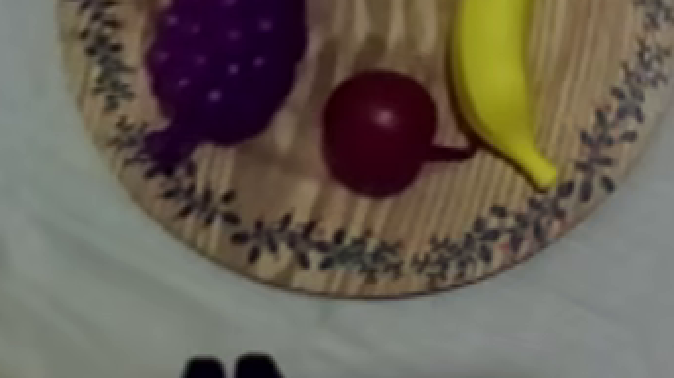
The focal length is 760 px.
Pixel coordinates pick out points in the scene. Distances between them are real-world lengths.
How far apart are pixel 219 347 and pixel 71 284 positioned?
9.2 cm

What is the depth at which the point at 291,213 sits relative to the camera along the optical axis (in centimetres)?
36.4

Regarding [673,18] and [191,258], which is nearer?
[673,18]

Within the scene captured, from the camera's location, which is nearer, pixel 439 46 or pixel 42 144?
pixel 439 46

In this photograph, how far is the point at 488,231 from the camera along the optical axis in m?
0.343

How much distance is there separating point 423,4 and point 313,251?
0.427ft

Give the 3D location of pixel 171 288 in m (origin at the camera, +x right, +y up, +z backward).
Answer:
(-0.084, -0.051, -0.382)

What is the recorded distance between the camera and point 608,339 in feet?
1.101

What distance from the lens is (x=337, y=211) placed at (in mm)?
360

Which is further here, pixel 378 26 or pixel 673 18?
pixel 378 26

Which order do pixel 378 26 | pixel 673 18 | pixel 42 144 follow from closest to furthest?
pixel 673 18 < pixel 378 26 < pixel 42 144

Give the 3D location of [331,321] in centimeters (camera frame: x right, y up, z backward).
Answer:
(-0.2, -6.4, -36.4)

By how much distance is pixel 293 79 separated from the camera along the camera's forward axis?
364 millimetres

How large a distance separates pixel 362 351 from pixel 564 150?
0.134 m

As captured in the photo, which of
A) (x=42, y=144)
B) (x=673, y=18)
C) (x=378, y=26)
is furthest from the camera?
(x=42, y=144)

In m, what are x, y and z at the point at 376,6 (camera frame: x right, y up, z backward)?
(0.021, 0.089, -0.368)

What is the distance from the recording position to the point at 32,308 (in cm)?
39.8

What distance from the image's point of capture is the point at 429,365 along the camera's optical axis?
35.3 cm

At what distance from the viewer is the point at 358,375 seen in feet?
1.179

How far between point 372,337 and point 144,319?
12.0 centimetres

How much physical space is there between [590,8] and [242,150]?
184 millimetres

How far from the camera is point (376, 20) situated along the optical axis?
368 millimetres

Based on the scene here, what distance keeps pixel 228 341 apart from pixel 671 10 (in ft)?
0.886
